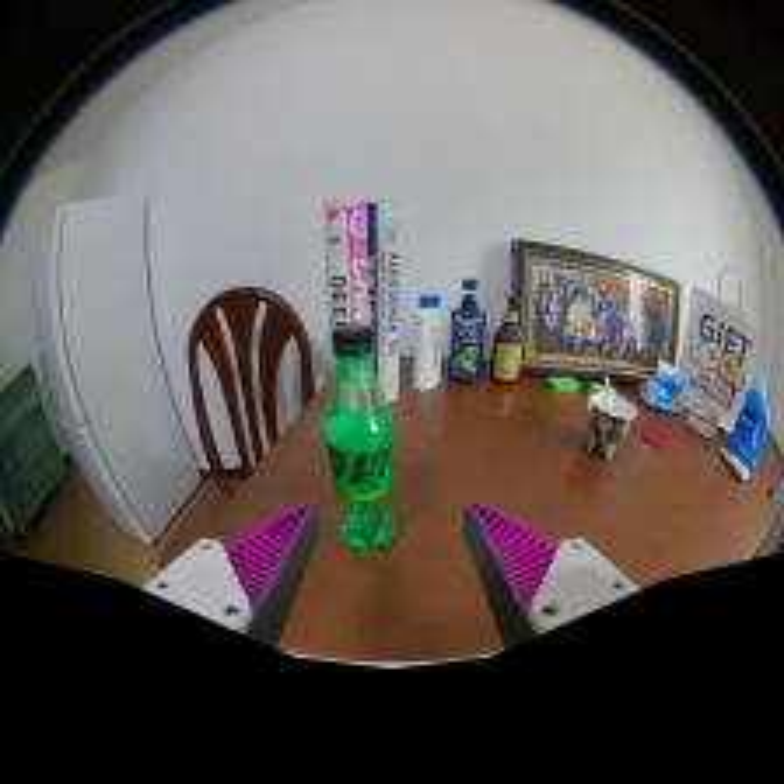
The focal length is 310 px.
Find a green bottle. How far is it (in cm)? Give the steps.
Position in the image: (358, 421)
Edges: (325, 443), (391, 434)
Span in pixels = sqrt((391 - 325)**2 + (443 - 434)**2) = 67 px
Real span ~ 5.5 cm
Distance from the camera = focal length * real span / span in pixels = 310 * 5.5 / 67 = 25.4 cm
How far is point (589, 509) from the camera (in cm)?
34.7
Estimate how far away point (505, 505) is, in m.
0.376
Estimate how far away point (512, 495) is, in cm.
39.2
